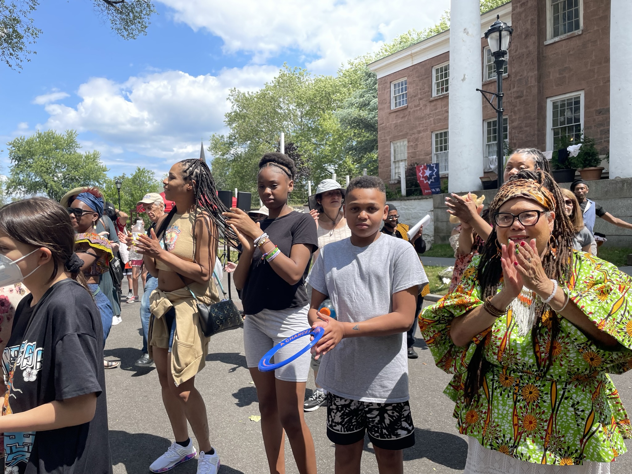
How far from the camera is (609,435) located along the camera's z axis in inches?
68.8

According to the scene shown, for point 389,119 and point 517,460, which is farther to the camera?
point 389,119

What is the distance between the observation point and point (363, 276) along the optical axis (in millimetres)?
2389

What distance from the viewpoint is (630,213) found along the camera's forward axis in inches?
480

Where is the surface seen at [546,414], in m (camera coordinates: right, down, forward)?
(0.89, 0.68, 1.77)

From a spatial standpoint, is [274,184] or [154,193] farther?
[154,193]

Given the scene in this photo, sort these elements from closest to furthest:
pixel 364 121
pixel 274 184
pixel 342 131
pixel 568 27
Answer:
1. pixel 274 184
2. pixel 568 27
3. pixel 364 121
4. pixel 342 131

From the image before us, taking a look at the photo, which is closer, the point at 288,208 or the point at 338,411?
the point at 338,411

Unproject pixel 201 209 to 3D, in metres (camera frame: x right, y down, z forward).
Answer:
(-0.83, -0.20, 3.33)

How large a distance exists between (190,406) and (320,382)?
3.82 ft

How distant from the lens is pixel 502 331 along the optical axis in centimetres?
186

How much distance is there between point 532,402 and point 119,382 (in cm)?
477

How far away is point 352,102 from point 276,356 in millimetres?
31878

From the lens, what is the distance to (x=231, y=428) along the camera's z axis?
158 inches

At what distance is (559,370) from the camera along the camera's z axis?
5.74 ft

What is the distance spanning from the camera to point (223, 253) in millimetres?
5125

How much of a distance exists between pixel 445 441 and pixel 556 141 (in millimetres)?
16437

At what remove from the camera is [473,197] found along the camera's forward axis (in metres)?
2.85

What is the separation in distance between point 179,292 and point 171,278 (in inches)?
4.5

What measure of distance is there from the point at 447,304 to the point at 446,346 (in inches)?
8.9

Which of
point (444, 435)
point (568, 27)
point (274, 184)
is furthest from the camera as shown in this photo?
point (568, 27)

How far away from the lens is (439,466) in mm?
3264

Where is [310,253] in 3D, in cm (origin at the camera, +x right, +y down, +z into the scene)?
(-4, 10, 292)
